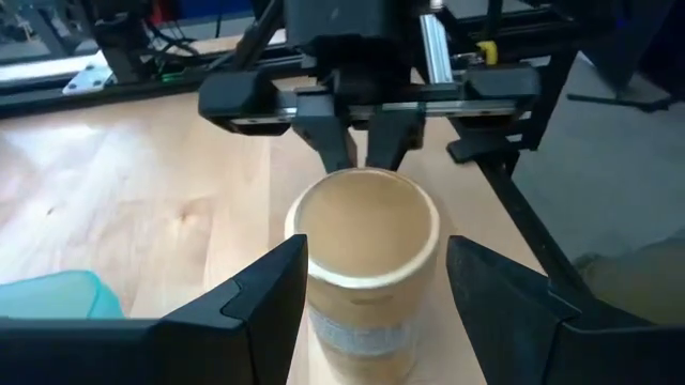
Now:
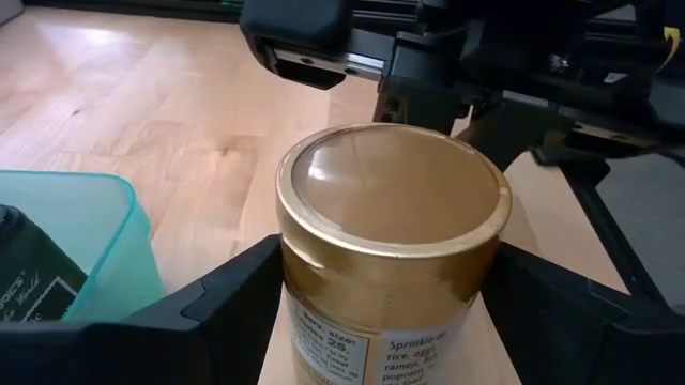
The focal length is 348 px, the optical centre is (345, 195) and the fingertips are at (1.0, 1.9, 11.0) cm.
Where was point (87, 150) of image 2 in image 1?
[64, 244]
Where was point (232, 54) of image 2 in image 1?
[181, 123]
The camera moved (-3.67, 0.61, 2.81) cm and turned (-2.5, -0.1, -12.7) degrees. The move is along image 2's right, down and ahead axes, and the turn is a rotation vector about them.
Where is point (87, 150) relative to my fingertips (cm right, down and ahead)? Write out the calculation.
In image 1: (64, 244)
Lens distortion: small
Corrected for the turn = (64, 244) rotated by (2.5, 0.1, 12.7) degrees = (63, 166)
Disparity in x = 63 - 87 = -24 px
Pixels from centre = 63 - 345 = -282 px
Depth = (focal length · move right - pixels from centre · move ahead) / disparity = (348 · (-3.67) - (-282) · 2.81) / (-24) = (-1277.16 - (-792.42)) / (-24) = -484.74 / (-24) = 20.2 cm
Right of the camera ≈ -15.2 cm
Down from the camera ≈ -2.7 cm
From the fingertips = (right, down, depth) - fingertips = (-15.2, -2.7, 20.2) - (1.0, 1.9, 11.0) = (-16.2, -4.6, 9.2) cm
Between the fingers? no
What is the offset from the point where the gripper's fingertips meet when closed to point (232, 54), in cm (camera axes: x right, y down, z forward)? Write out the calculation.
In image 1: (181, 123)
Lens distortion: small
Corrected for the turn = (181, 123) rotated by (2.5, 0.1, 12.7) degrees = (201, 72)
Disparity in x = 201 - 232 = -31 px
Pixels from centre = 201 - 345 = -144 px
Depth = (focal length · move right - pixels from centre · move ahead) / disparity = (348 · (-3.67) - (-144) · 2.81) / (-31) = (-1277.16 - (-404.64)) / (-31) = -872.52 / (-31) = 28.1 cm
Right of the camera ≈ -9.2 cm
Down from the camera ≈ -11.6 cm
From the fingertips = (right, down, depth) - fingertips = (-9.2, -11.6, 28.1) - (1.0, 1.9, 11.0) = (-10.2, -13.5, 17.1) cm
Between the fingers? no
